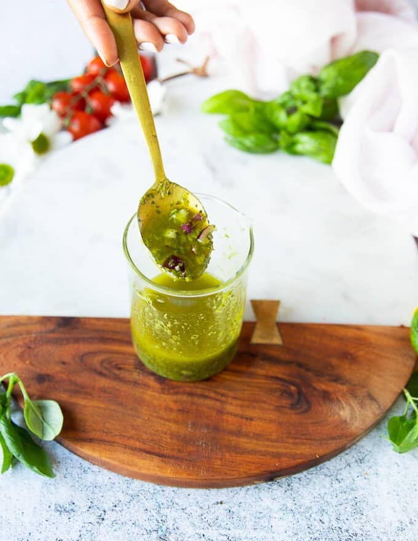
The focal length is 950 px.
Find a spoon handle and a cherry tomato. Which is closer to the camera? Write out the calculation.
Spoon handle: pixel (135, 82), depth ~ 54.6 cm
Cherry tomato: pixel (83, 124), depth ~ 75.5 cm
Comparison: 54.6 < 75.5
Answer: spoon handle
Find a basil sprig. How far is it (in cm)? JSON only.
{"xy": [292, 111], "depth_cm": 74.0}
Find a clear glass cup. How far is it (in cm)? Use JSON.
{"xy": [185, 310], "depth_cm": 54.5}
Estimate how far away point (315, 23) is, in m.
0.70
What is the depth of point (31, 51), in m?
0.87
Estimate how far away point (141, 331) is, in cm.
57.1
